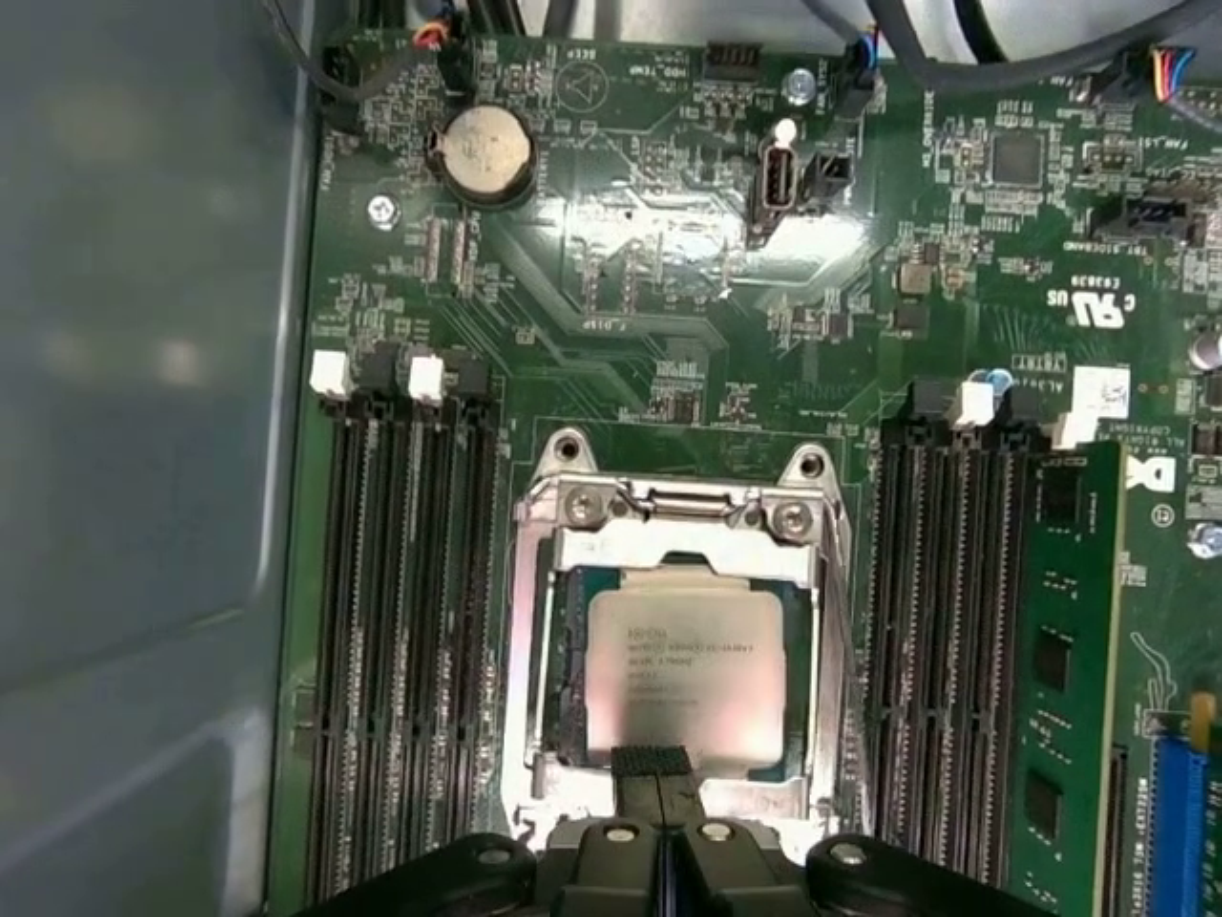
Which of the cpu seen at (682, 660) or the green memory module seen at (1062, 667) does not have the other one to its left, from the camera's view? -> the cpu
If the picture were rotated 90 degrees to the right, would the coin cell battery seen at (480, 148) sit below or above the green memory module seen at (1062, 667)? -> above
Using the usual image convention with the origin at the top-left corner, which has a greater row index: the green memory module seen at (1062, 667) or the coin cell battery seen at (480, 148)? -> the green memory module
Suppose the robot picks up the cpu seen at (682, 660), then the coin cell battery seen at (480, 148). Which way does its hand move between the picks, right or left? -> left
